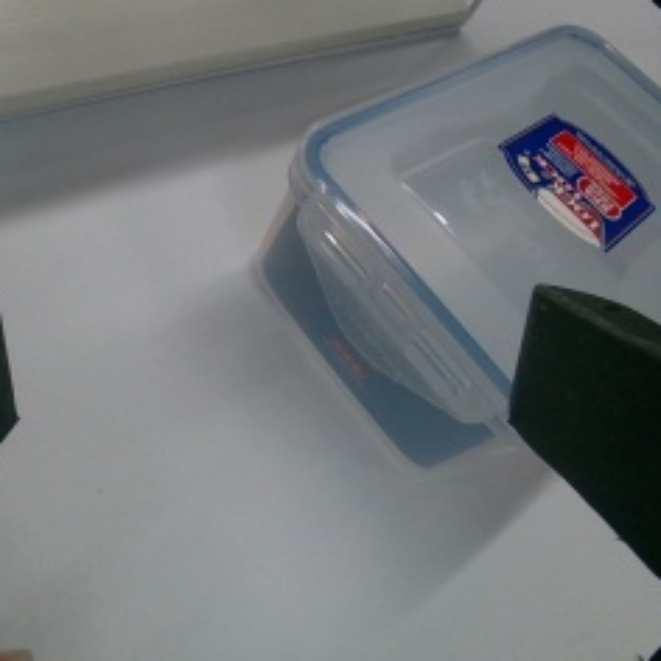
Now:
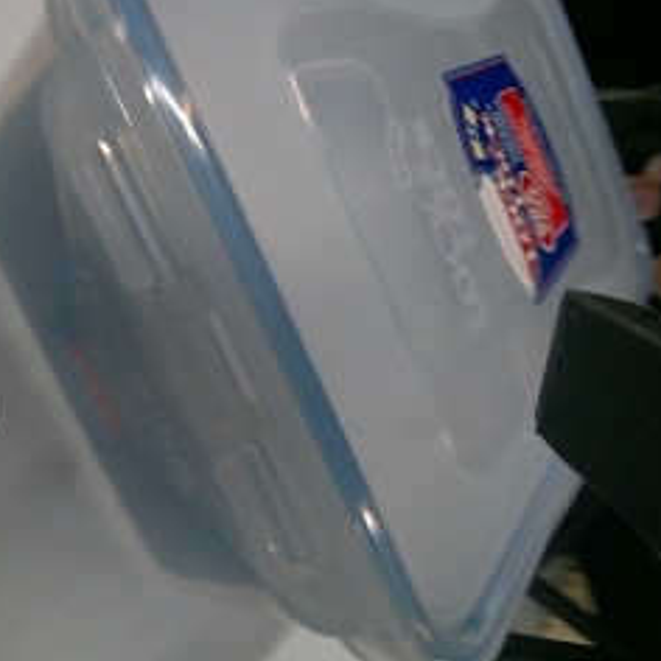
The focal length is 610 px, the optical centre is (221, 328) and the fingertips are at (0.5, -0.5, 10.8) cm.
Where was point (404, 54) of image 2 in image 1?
[467, 145]
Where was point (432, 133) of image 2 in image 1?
[493, 178]
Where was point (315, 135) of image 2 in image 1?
[419, 202]
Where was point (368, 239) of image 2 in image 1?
[459, 240]
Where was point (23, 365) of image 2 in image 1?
[305, 360]
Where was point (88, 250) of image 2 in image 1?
[330, 281]
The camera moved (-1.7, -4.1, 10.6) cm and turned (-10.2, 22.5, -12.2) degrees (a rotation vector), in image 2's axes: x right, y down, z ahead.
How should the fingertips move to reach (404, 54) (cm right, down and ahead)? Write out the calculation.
Same point in image 1: (467, 145)
Lens distortion: small
Without the rotation = (467, 145) rotated by (10.2, -22.5, 12.2) degrees = (266, 72)
Shift in x = 266 - 404 = -138 px
Pixels from centre = 266 - 221 = 45 px
Depth = (focal length * move right - pixels from centre * move ahead) / shift = (610 * (-1.7) - 45 * 10.6) / (-138) = (-1037 - 477) / (-138) = -1514 / (-138) = 11.0 cm
Right of the camera = (x - centre x) * depth / focal length = (404 - 221) * 11.0 / 610 = 3.3 cm
Down from the camera = (y - centre y) * depth / focal length = (54 - 328) * 11.0 / 610 = -4.9 cm
Offset = (right, down, depth) - fingertips = (3.3, -4.9, 11.0) - (0.5, -0.5, 10.8) = (2.8, -4.4, 0.2) cm
Between the fingers? no
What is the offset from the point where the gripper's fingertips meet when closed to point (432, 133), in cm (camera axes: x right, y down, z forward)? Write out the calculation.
Same point in image 1: (493, 178)
Lens distortion: small
Without the rotation = (493, 178) rotated by (10.2, -22.5, 12.2) degrees = (280, 112)
Shift in x = 280 - 432 = -152 px
Pixels from centre = 280 - 221 = 59 px
Depth = (focal length * move right - pixels from centre * move ahead) / shift = (610 * (-1.7) - 59 * 10.6) / (-152) = (-1037 - 625.4) / (-152) = -1662.4 / (-152) = 10.9 cm
Right of the camera = (x - centre x) * depth / focal length = (432 - 221) * 10.9 / 610 = 3.8 cm
Down from the camera = (y - centre y) * depth / focal length = (133 - 328) * 10.9 / 610 = -3.5 cm
Offset = (right, down, depth) - fingertips = (3.8, -3.5, 10.9) - (0.5, -0.5, 10.8) = (3.3, -3.0, 0.1) cm
Between the fingers? no
